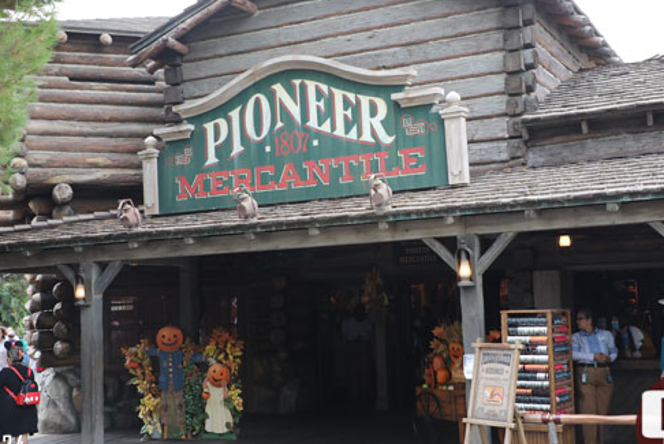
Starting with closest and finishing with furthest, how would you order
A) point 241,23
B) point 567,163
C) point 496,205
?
1. point 496,205
2. point 567,163
3. point 241,23

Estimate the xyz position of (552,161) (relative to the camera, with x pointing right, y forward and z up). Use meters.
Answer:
(2.87, 11.05, 0.78)

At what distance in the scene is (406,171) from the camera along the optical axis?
1075 cm

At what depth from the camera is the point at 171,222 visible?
37.5 feet

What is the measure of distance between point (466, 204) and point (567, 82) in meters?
4.79

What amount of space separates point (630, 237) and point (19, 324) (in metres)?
32.4

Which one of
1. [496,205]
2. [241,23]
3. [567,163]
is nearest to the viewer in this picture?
[496,205]

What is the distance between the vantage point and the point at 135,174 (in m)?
14.7

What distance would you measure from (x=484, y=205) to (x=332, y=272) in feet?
19.2

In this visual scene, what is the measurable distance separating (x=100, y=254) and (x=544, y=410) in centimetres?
579

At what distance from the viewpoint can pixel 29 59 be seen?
29.8 feet

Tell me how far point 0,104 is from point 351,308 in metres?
7.82

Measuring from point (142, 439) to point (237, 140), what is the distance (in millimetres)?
4885

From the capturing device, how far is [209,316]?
15.3 metres

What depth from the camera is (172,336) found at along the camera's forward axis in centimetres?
1274

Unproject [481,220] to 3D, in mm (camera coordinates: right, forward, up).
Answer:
(1562, 8878, 14)

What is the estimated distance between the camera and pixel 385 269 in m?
13.4

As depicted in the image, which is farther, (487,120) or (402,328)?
(402,328)

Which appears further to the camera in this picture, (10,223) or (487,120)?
(10,223)

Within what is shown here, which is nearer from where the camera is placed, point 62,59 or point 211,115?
point 211,115

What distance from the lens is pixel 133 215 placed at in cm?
1071

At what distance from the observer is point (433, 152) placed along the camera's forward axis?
10555 mm

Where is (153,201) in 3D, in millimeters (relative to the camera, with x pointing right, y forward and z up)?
(-2545, 12242, 292)
